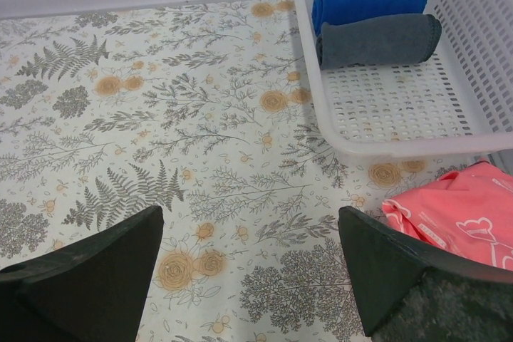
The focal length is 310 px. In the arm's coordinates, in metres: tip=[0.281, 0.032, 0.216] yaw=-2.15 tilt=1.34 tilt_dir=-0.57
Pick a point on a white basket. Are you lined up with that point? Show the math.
White basket: pixel (461, 103)
Where the gripper would land if it went straight down: (265, 275)
Error right in the picture: about 0.273 m
Error up in the picture: about 0.223 m
Picture right, in the arm's axes = (cos(yaw), sin(yaw)) = (cos(-2.15), sin(-2.15)) = (-0.547, -0.837)
Picture up, in the arm's axes = (-sin(yaw), cos(yaw)) = (0.837, -0.547)
Move = error right * picture right + error up * picture up = 0.273 * (-0.547, -0.837) + 0.223 * (0.837, -0.547) = (0.037, -0.350) m
Goal = tip + move = (0.281, 0.032) + (0.037, -0.350) = (0.318, -0.318) m
Length of the move = sqrt(0.037^2 + (-0.350)^2) = 0.352 m
Lined up (within 0.02 m)? 0.352 >= 0.02, so no
